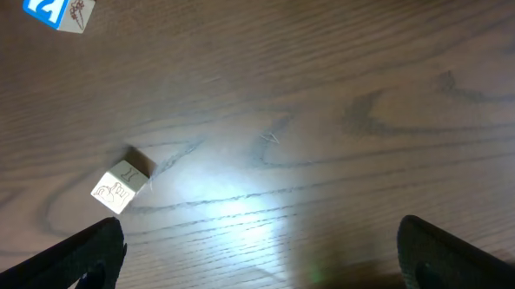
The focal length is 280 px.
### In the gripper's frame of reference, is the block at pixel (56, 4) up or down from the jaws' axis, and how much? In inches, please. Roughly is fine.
Up by 3 inches.

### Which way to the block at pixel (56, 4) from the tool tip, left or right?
Left.

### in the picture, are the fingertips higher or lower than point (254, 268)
Higher.

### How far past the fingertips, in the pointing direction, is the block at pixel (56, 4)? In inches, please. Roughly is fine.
6 inches.

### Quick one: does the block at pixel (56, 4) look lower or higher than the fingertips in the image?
Higher.

